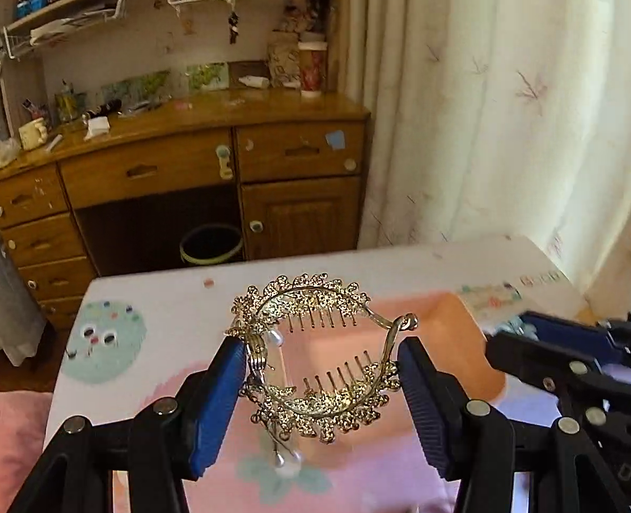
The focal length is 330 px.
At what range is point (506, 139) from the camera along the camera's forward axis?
37.7 centimetres

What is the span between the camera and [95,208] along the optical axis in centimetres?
82.9

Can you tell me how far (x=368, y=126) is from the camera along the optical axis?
78.4cm

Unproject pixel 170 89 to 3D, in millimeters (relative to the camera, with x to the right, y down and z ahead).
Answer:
(-559, -646, 1050)

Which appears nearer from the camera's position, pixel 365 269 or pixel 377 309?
pixel 377 309

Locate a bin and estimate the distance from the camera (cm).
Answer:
(211,244), 117.3 cm

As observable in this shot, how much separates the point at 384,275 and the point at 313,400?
0.287m

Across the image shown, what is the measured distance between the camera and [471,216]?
0.460 m

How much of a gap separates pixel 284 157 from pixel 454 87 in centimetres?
47.0

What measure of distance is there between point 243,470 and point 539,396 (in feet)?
0.926

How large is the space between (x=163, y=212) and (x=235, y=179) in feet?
1.854

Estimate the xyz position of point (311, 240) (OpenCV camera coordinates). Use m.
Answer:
(-0.013, -0.046, 0.969)

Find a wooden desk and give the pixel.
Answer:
(192, 151)

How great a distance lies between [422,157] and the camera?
0.593 meters

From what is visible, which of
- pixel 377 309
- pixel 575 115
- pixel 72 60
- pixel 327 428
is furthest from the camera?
pixel 72 60

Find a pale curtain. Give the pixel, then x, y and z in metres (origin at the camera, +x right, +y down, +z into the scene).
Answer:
(530, 88), at (0.282, -0.223, 0.317)

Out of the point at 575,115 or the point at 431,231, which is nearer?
the point at 575,115

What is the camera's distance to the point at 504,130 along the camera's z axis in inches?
14.54

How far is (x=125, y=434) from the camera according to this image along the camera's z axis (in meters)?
0.066

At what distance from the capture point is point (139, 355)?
0.926 ft
